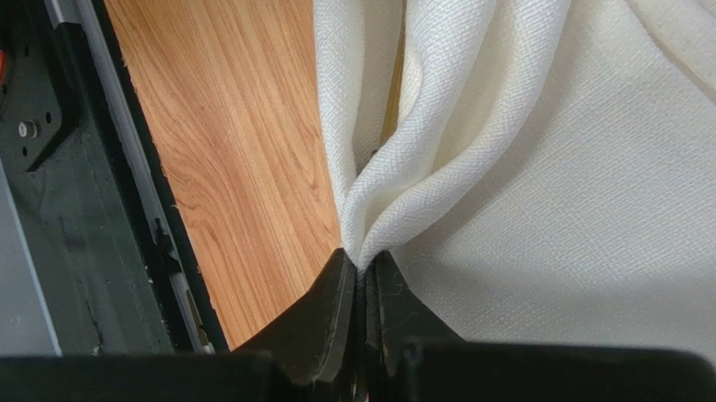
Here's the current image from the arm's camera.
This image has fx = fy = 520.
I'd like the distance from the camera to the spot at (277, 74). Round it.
About 0.18 m.
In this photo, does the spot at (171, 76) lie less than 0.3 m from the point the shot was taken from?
Yes.
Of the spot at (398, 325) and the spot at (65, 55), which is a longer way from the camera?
The spot at (65, 55).
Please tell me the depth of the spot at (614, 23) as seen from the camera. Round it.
About 0.11 m.
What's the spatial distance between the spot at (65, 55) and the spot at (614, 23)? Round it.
About 0.27 m.
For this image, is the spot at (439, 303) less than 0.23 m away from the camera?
Yes.
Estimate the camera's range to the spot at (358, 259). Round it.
About 0.13 m.
